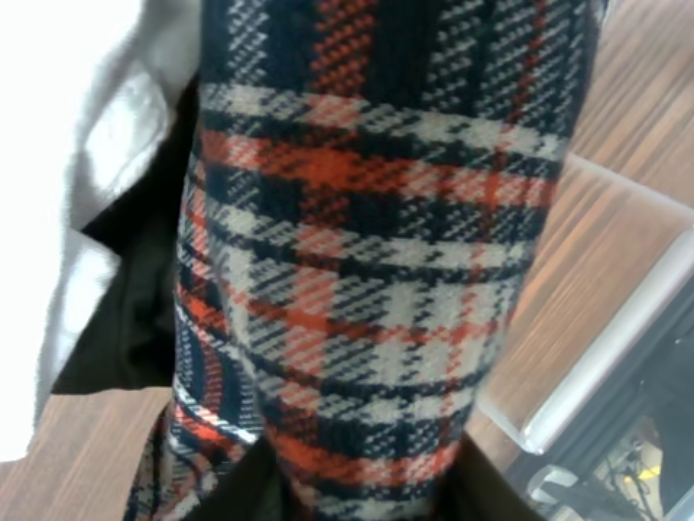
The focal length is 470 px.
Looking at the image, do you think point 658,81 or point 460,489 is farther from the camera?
point 658,81

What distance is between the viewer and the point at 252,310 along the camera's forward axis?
6.2 centimetres

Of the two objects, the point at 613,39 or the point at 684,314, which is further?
the point at 684,314

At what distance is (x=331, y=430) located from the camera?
0.201 feet

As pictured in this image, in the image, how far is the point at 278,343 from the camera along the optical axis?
0.061m

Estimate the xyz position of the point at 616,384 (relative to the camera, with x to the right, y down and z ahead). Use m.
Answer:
(0.183, 0.084, 0.307)

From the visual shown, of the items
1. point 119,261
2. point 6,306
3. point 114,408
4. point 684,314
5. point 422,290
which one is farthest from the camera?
point 684,314

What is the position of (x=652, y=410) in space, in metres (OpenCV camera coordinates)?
(0.208, 0.102, 0.306)

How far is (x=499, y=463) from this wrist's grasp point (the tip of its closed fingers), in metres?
0.276

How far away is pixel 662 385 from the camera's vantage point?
0.996 feet

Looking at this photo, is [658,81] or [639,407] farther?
[639,407]

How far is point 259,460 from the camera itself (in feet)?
0.226

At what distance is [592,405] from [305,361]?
31.8 cm

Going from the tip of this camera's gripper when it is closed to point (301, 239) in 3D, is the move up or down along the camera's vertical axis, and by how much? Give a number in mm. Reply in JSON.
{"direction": "up", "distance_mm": 37}

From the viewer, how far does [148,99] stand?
0.257ft

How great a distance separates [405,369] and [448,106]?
32 millimetres

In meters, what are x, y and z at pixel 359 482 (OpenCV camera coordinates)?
(0.002, 0.030, 0.062)

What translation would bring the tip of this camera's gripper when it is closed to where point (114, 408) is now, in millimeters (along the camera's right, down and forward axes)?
(-102, 28, 107)

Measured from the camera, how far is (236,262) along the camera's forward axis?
0.201 feet

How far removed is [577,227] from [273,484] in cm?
23.3

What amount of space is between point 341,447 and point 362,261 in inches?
0.99

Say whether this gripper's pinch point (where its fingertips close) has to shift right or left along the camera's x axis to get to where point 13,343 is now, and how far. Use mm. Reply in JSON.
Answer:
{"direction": "left", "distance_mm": 66}

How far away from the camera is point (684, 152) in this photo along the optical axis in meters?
0.252

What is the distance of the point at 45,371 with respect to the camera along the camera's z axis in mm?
101

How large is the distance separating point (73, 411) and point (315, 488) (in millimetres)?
173

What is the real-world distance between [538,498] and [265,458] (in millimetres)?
327

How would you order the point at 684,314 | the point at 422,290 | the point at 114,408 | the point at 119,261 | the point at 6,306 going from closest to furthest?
the point at 422,290 → the point at 6,306 → the point at 119,261 → the point at 114,408 → the point at 684,314
